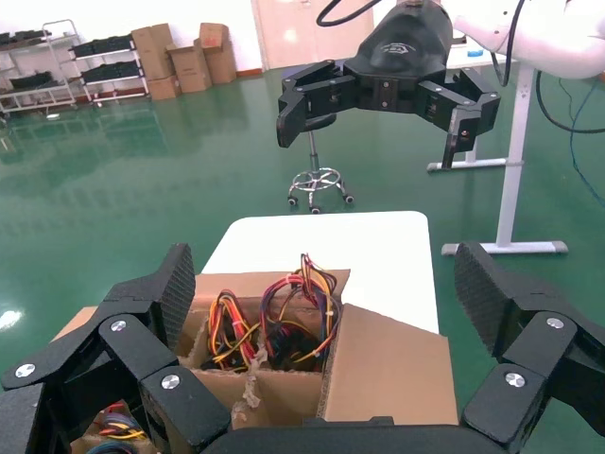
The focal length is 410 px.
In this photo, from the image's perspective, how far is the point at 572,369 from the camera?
100 millimetres

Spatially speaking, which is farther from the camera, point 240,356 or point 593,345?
point 240,356

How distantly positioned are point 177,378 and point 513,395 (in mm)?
69

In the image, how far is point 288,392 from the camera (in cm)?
44.7

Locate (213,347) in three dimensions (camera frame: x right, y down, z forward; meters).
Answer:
(-0.101, 0.137, 0.463)

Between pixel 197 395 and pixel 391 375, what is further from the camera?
pixel 391 375

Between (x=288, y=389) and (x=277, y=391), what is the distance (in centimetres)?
1.4

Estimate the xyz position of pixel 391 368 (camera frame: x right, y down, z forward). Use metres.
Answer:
(0.092, 0.146, 0.423)

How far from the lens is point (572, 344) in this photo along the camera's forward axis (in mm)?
103

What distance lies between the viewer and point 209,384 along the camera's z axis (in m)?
0.458

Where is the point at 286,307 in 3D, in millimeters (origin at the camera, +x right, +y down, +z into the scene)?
(-20, 101, 514)

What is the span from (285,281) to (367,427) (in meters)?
0.447

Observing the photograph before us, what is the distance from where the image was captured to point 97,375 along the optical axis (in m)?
0.100

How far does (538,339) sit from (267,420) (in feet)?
1.425

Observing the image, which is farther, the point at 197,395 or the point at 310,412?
the point at 310,412

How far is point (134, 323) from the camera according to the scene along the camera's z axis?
10.7 cm

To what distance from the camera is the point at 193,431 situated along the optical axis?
0.075 m

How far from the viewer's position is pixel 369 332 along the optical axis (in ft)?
1.513

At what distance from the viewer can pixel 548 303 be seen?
0.116 metres

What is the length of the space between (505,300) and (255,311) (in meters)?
0.423

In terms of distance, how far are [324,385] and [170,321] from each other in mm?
314
